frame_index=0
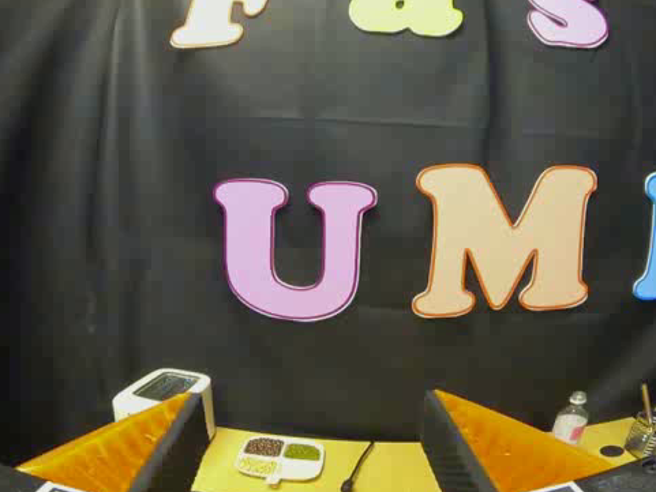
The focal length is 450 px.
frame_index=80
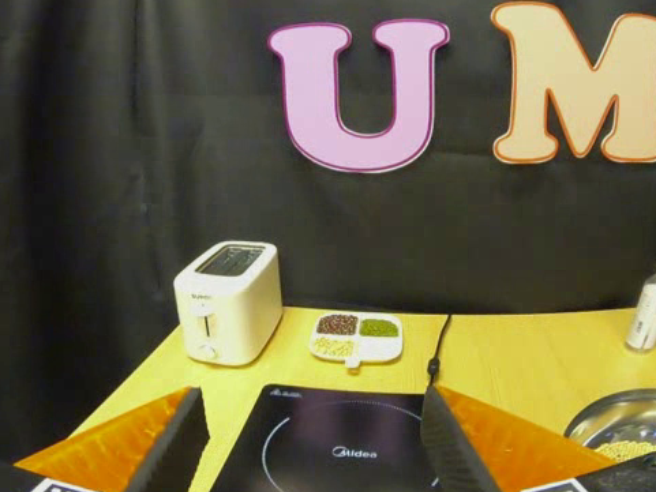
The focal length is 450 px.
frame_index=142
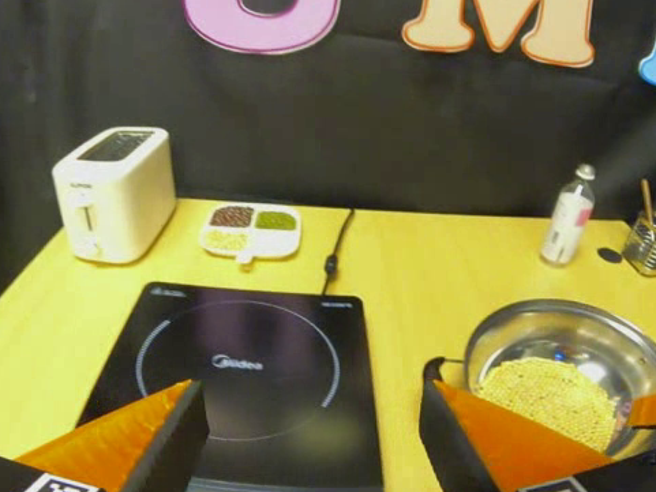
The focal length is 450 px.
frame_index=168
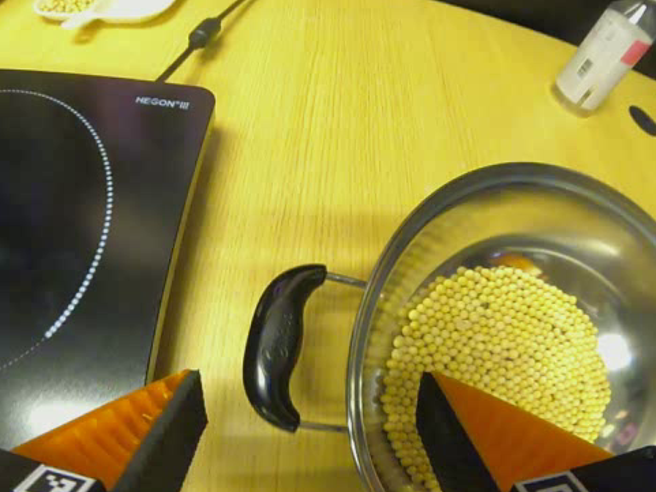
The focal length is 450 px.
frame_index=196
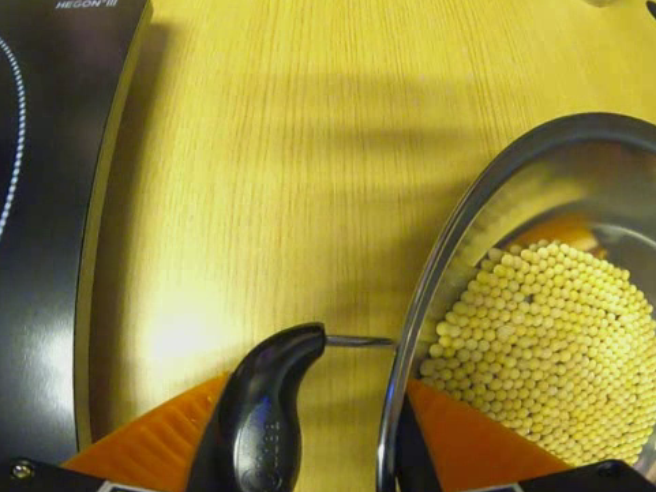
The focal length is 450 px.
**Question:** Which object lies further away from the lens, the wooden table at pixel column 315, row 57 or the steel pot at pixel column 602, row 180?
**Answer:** The wooden table

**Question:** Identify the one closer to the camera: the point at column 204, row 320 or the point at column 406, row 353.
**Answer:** The point at column 406, row 353

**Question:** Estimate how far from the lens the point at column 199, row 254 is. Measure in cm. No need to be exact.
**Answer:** 19 cm

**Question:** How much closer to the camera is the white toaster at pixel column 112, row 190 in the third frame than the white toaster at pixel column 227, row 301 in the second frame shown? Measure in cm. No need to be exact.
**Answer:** 8 cm

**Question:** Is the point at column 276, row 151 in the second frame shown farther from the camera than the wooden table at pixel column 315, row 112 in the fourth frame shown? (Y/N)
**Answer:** Y

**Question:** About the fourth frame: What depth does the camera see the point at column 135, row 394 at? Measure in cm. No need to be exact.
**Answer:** 12 cm

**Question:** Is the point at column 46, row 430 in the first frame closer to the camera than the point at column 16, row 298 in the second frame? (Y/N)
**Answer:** N

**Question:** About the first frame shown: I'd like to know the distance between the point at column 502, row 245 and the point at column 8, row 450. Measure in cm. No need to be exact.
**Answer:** 104 cm

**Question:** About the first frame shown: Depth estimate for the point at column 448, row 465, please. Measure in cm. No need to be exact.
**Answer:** 12 cm

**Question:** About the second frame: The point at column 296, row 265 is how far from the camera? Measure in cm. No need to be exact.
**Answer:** 82 cm

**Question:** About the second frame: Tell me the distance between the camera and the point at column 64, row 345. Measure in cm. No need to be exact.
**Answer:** 67 cm

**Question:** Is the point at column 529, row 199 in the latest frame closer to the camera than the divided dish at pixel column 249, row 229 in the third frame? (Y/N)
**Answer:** Y

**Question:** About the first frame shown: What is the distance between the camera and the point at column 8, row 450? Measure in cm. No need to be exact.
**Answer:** 59 cm

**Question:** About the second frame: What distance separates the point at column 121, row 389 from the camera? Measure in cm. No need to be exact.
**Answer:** 58 cm

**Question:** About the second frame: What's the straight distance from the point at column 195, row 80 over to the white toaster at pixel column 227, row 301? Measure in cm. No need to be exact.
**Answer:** 46 cm

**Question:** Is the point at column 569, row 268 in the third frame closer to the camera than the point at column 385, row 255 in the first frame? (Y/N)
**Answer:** Y

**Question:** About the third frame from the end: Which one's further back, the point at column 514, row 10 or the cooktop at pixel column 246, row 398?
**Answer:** The point at column 514, row 10

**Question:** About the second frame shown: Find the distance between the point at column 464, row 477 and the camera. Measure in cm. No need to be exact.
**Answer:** 10 cm

